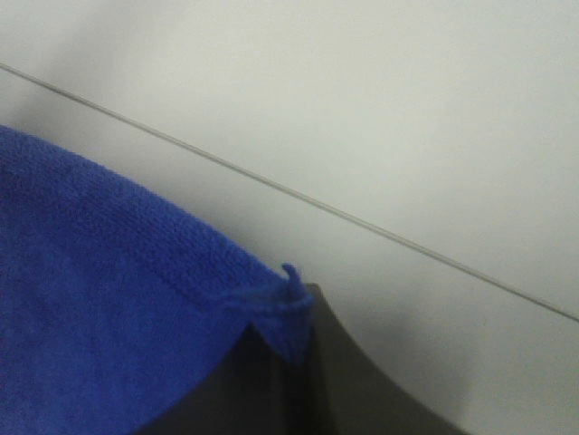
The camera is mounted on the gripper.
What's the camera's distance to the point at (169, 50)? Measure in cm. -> In this image, the depth of the point at (169, 50) is roughly 30.5 centimeters.
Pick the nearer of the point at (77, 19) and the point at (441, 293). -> Comparing the point at (77, 19) and the point at (441, 293), the smaller distance from the camera belongs to the point at (441, 293).
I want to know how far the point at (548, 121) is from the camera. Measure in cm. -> The distance between the lens and the point at (548, 121) is 23.9 centimeters.
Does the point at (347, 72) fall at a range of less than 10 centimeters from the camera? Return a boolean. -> false
